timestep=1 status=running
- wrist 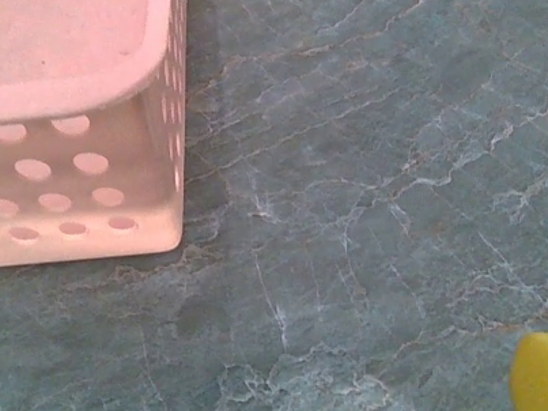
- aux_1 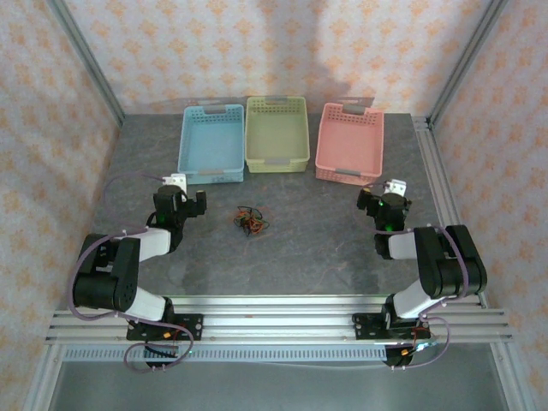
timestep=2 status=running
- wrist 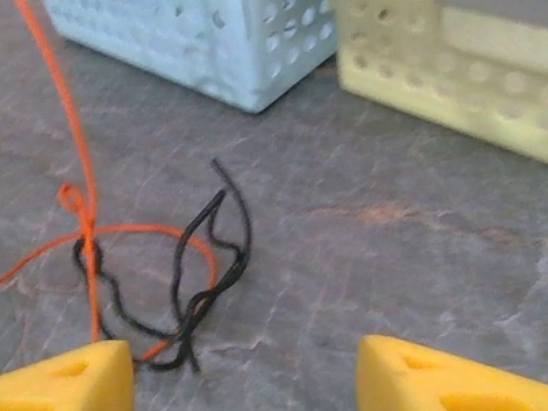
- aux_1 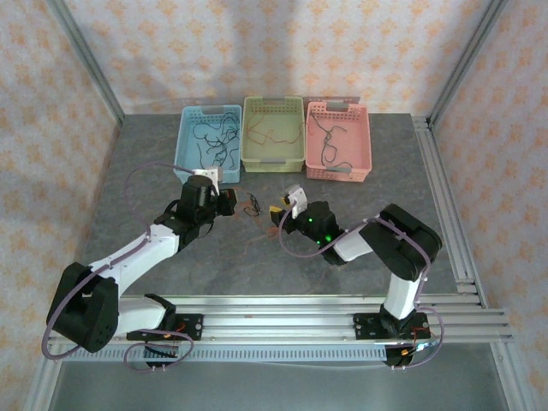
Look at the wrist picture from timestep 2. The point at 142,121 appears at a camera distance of 28.5 centimeters.
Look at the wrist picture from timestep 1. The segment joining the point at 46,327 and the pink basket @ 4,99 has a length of 8.7 centimeters.
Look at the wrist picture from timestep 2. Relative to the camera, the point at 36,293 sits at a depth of 21.0 centimeters.
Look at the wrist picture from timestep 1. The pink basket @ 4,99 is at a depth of 10.0 centimeters.
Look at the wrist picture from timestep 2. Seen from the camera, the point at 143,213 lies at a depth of 23.6 centimeters.
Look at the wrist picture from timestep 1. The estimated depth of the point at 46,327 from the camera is 16.2 centimeters.
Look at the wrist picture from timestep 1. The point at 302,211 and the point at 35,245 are 8.7 centimeters apart.
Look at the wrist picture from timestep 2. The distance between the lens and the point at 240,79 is 25.9 centimeters.
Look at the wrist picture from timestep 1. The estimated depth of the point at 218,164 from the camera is 19.7 centimeters.
